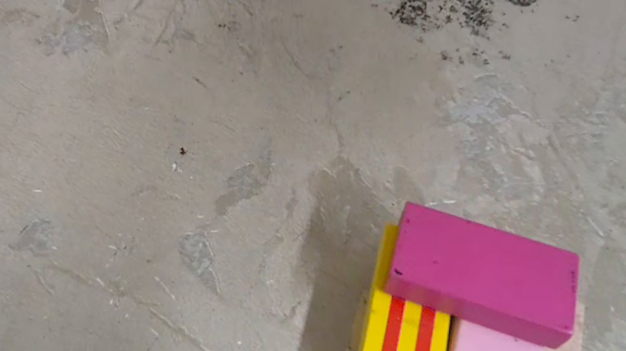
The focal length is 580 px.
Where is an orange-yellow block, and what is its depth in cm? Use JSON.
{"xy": [401, 346], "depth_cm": 19.9}
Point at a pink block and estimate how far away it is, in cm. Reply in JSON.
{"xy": [470, 271], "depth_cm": 19.6}
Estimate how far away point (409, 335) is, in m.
0.201
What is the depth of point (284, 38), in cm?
30.6
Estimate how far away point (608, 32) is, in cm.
31.0
